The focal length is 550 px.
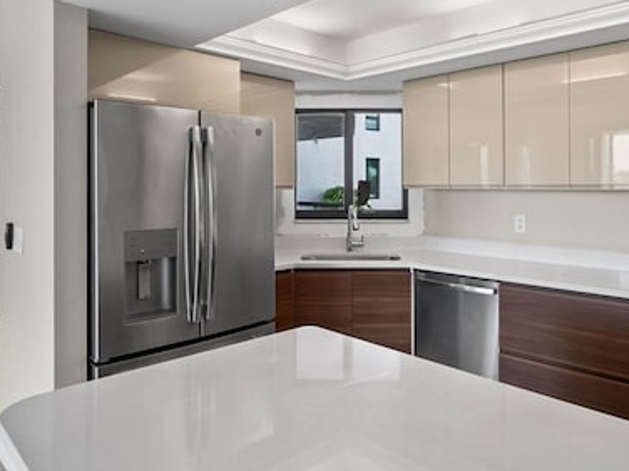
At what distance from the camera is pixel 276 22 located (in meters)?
3.21

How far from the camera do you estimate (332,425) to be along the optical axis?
1.05 m

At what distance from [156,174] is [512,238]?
231 cm

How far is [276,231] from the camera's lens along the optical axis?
4070mm

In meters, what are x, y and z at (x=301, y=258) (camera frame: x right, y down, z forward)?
(-0.08, 0.14, 3.63)

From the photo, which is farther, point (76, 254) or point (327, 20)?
point (327, 20)

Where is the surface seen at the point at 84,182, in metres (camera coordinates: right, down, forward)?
(-0.94, -0.22, 2.28)

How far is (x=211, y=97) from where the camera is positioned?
300 cm

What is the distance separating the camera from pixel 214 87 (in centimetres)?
301

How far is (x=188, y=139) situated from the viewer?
2463 mm

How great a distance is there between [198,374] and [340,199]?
290 cm

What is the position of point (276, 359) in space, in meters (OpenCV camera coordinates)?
(-0.09, 0.31, 1.43)

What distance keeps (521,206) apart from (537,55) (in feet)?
3.25

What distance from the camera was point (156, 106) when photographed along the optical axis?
8.56 feet

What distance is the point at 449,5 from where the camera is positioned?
2.94 m

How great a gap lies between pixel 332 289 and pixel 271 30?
5.30ft

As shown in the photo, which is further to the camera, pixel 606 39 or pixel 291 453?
pixel 606 39

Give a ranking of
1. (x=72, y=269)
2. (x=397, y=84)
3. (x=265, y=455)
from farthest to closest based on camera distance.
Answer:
(x=397, y=84) > (x=72, y=269) > (x=265, y=455)

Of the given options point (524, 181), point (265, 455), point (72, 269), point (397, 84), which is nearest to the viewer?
point (265, 455)

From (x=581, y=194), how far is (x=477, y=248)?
774 mm

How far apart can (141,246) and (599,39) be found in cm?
240

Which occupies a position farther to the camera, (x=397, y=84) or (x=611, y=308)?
(x=397, y=84)

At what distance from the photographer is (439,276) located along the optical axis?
10.5 ft
